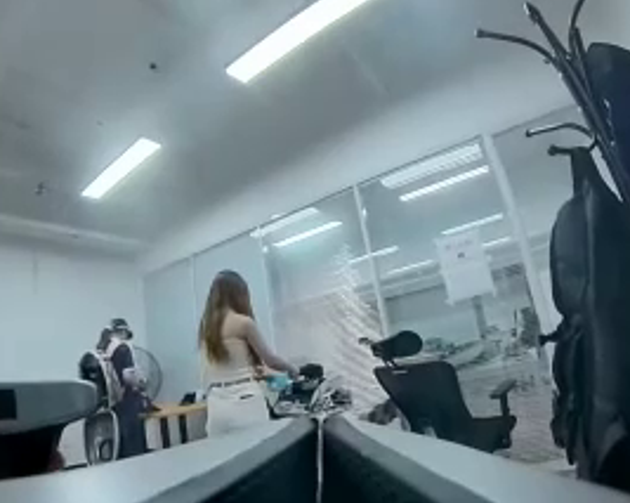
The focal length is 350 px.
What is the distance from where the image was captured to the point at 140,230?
14.966 ft

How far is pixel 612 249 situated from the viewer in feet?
1.485

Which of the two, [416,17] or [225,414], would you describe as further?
[416,17]

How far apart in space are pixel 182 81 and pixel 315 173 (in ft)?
4.945

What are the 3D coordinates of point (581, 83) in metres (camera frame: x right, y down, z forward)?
(0.530, -0.334, 0.571)

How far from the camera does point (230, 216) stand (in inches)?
143.90

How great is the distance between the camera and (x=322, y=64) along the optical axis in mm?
2790

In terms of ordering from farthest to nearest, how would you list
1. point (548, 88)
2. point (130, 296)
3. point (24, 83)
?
point (130, 296)
point (24, 83)
point (548, 88)

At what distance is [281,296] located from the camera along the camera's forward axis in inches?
124.47

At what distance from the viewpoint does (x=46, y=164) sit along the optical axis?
362.4 cm

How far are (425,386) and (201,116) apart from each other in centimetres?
321.4

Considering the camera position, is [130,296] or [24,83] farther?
[130,296]

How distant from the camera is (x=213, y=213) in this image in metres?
3.823

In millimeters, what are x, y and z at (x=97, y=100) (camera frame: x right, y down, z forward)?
(-2099, -1450, 2996)

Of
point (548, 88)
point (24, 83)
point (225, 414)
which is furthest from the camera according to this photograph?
point (24, 83)

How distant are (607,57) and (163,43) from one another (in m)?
3.107

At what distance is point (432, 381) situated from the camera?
1608 millimetres

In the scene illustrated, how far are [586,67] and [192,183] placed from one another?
406.8cm

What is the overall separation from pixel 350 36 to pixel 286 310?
232.2 centimetres

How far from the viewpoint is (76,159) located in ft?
12.133

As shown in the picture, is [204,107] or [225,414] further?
[204,107]

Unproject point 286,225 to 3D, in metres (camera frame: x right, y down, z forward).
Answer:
(-0.262, -0.240, 3.267)

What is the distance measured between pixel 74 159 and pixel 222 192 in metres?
1.874
